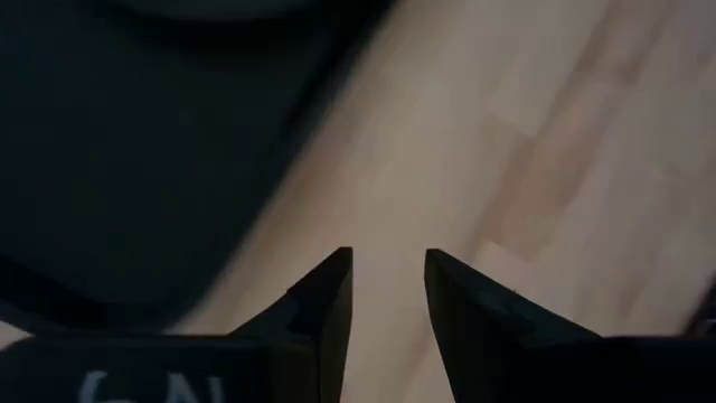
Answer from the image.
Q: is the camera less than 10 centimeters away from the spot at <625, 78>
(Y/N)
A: N
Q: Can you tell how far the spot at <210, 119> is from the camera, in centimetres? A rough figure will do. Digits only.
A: 22
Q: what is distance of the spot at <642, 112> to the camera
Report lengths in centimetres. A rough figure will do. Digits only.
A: 27
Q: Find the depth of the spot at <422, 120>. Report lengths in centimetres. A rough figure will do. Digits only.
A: 24
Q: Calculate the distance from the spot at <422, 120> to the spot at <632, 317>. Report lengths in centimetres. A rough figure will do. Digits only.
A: 23
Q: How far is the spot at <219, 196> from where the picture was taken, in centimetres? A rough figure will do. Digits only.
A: 22
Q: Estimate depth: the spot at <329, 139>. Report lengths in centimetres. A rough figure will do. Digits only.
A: 23
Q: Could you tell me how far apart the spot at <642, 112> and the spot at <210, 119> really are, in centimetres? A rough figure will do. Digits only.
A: 31
